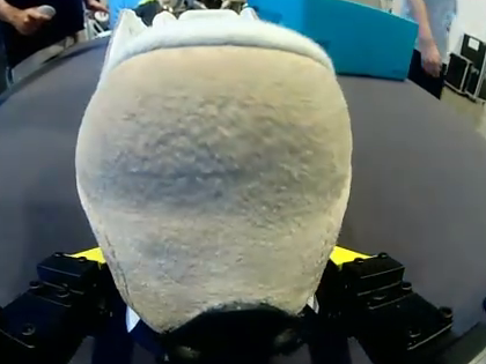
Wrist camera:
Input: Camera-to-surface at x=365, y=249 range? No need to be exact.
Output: 14 cm
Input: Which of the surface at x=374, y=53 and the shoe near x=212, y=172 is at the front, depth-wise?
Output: The shoe near x=212, y=172
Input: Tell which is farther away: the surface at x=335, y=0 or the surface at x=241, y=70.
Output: The surface at x=335, y=0
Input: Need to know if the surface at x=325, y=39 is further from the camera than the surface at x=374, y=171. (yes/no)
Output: Yes
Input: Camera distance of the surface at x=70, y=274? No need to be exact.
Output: 6 cm
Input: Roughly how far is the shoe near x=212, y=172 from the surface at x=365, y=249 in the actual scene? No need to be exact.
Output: 13 cm
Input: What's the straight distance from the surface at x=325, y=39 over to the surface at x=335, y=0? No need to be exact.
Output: 7 cm
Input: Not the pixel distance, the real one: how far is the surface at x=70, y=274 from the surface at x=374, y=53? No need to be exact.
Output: 52 cm
